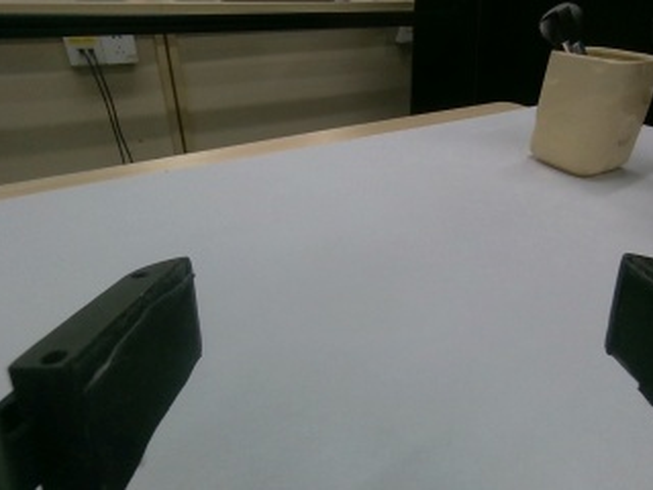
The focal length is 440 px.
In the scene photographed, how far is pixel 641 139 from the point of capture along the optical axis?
521mm

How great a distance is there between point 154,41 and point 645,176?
1344 millimetres

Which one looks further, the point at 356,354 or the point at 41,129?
the point at 41,129

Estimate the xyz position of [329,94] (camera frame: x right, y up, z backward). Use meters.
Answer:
(0.014, 0.592, -1.751)

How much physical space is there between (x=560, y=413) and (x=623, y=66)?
0.322m

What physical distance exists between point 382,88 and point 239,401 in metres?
1.849

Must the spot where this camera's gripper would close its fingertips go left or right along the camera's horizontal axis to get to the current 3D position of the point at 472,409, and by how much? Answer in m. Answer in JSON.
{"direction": "right", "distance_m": 0.048}

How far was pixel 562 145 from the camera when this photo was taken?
0.421 metres

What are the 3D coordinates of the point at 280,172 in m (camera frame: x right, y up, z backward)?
(-0.043, 0.069, -0.424)

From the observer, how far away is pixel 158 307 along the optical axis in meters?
0.078

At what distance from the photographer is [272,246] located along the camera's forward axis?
1.028ft

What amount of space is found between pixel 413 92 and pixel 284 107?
19.03 inches

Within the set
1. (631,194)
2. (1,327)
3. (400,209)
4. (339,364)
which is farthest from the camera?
(631,194)

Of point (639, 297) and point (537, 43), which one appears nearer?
point (639, 297)

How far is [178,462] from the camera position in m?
0.178

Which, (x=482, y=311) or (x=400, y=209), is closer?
(x=482, y=311)

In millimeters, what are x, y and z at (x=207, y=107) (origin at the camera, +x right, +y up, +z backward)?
(-399, 463, -1521)

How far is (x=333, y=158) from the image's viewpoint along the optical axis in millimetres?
461

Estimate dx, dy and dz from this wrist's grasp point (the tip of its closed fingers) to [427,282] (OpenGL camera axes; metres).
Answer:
(0.046, -0.016, -0.164)

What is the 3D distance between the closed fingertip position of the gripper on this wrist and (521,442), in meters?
0.120

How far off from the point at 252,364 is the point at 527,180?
32.2 cm

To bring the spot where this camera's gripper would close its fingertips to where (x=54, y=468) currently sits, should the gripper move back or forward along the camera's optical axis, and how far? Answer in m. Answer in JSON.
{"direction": "back", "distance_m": 0.052}

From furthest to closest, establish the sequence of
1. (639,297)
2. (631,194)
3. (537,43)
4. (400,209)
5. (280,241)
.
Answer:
(537,43) → (631,194) → (400,209) → (280,241) → (639,297)

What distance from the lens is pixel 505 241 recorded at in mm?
318

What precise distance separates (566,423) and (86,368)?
0.646 ft

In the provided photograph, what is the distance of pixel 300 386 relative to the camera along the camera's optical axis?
20.8 cm

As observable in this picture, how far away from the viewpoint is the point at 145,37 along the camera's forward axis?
4.345 feet
